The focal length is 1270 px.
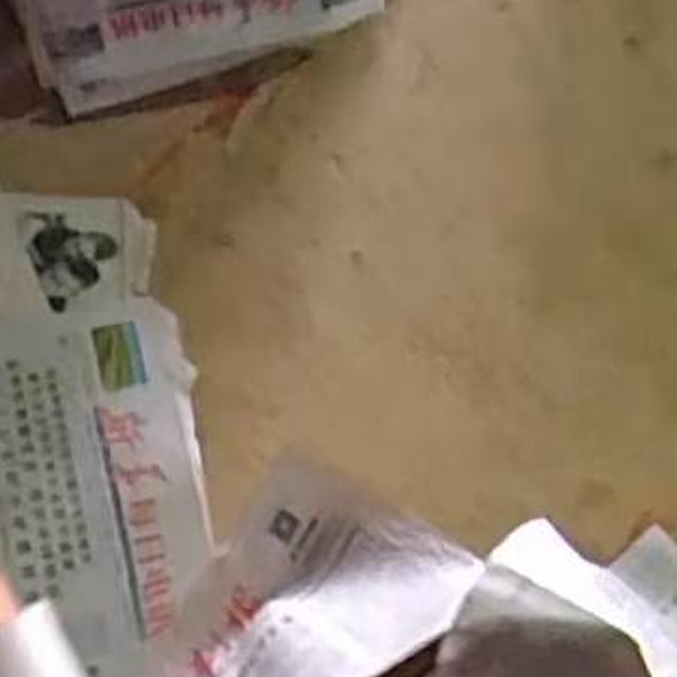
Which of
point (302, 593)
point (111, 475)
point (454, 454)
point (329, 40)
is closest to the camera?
point (302, 593)

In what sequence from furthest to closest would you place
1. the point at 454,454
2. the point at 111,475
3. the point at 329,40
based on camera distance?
the point at 329,40, the point at 454,454, the point at 111,475

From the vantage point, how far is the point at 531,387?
121.0 centimetres

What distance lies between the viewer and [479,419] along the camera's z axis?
3.918ft

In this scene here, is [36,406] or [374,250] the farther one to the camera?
[374,250]

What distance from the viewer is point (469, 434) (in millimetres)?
1188

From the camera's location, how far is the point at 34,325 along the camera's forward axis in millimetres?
1110

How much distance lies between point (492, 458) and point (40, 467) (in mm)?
402

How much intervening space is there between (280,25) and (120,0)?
15.6cm

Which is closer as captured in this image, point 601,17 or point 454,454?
point 454,454

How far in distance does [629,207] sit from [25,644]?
1.010 meters

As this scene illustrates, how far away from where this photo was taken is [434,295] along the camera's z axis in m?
1.241

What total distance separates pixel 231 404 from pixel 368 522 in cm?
39.2

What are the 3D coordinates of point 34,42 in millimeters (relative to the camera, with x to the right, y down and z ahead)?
(-298, -291, 1241)

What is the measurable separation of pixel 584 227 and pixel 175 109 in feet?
1.400

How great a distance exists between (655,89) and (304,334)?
18.47 inches

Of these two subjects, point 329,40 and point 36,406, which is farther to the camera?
point 329,40

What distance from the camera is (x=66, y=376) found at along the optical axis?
1.092 meters

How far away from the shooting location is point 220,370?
120.3cm

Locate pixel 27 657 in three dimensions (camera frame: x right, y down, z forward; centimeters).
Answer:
(-8.9, 9.0, 37.5)

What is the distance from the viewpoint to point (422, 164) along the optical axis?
4.193 ft

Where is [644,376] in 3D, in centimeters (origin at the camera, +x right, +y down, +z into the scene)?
(29.3, 3.5, 121.5)

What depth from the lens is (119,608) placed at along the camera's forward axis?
101.0 cm
